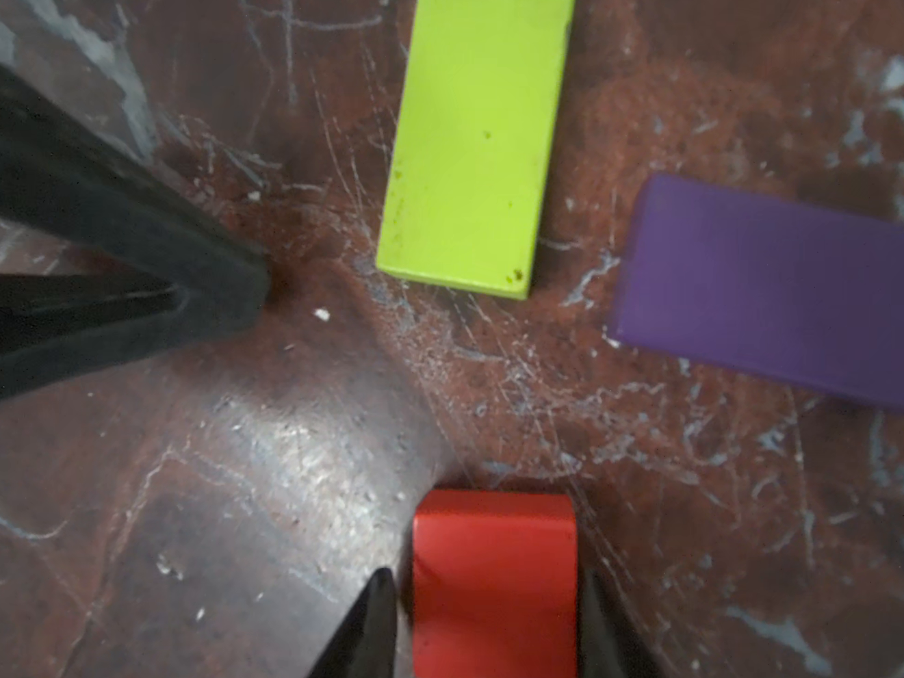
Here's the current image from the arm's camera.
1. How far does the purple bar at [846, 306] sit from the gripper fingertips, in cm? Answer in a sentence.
I'd put it at 8.3 centimetres.
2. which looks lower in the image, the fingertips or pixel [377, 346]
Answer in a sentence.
In the image, the fingertips appear lower than pixel [377, 346].
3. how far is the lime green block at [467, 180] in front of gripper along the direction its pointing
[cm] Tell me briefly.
2.6 centimetres.
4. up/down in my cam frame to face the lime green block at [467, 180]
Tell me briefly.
Looks like up.
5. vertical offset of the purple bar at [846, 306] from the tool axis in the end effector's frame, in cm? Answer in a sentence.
It's 5.5 centimetres up in the gripper's frame.
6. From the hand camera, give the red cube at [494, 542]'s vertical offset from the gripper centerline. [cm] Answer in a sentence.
Offset is 1.7 centimetres up.
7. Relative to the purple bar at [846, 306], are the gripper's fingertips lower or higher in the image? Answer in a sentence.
The gripper's fingertips are lower in the image.
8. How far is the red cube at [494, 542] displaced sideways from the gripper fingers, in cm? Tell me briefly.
Roughly 0.2 centimetres right.
